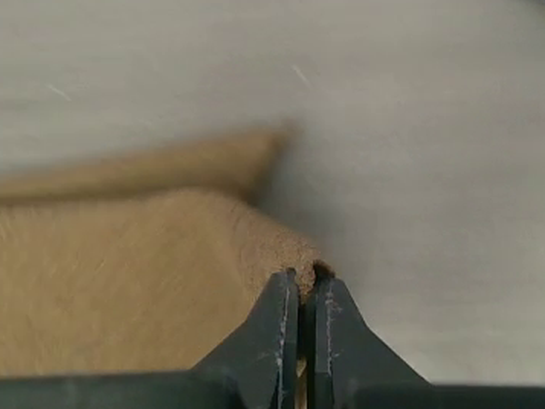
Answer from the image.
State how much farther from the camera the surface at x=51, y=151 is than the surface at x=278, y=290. 25 centimetres.
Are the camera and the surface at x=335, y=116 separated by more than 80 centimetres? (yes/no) No.
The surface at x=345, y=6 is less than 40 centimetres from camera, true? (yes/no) Yes.
